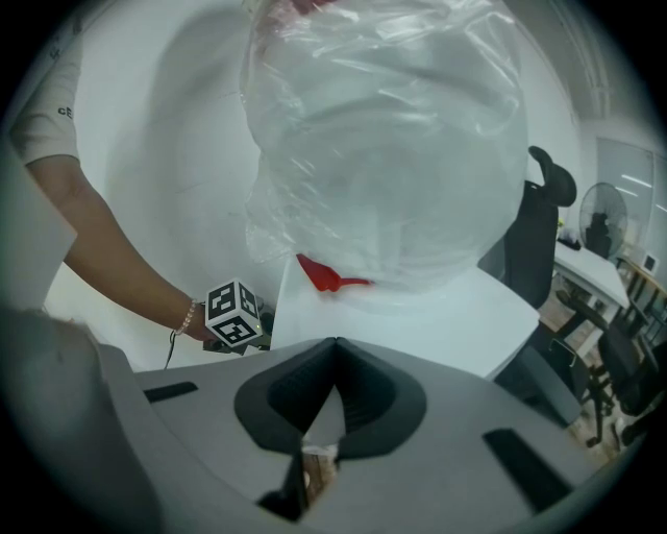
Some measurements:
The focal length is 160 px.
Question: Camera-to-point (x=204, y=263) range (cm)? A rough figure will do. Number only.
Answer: 27

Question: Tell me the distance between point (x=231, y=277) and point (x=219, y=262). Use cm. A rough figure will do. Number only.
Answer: 4

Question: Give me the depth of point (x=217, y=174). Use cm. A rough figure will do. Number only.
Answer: 22

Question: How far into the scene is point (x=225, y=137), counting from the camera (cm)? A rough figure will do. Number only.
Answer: 19

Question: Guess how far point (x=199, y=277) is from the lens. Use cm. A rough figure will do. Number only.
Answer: 28

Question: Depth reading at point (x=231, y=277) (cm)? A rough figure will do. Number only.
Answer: 30

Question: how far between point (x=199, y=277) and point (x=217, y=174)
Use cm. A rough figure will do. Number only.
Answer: 22

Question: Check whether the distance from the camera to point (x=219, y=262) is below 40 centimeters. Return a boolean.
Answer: true

